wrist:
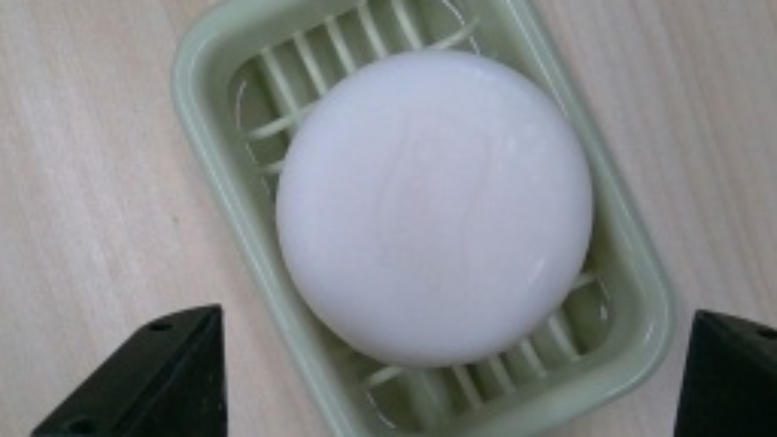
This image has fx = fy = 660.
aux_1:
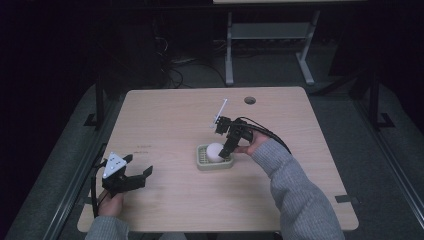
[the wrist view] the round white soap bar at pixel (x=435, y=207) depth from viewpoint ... 5.1 in.
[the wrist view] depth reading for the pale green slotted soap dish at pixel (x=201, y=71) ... 6.0 in.
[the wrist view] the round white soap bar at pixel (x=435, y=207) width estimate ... 2.5 in.
